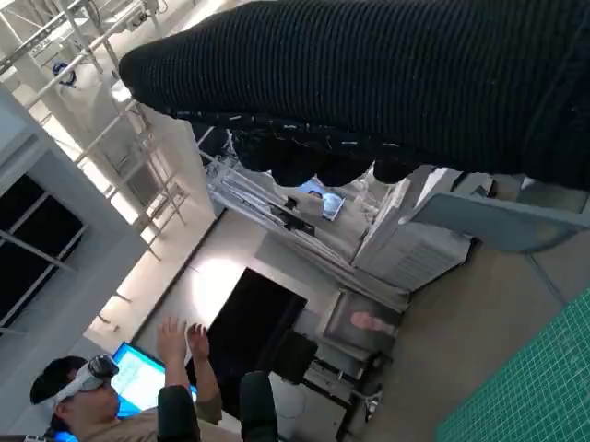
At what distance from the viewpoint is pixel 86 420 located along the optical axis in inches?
37.17

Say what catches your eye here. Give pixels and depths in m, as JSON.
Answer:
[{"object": "person", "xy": [94, 408], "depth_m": 0.958}]

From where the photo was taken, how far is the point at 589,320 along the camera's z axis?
0.444 m
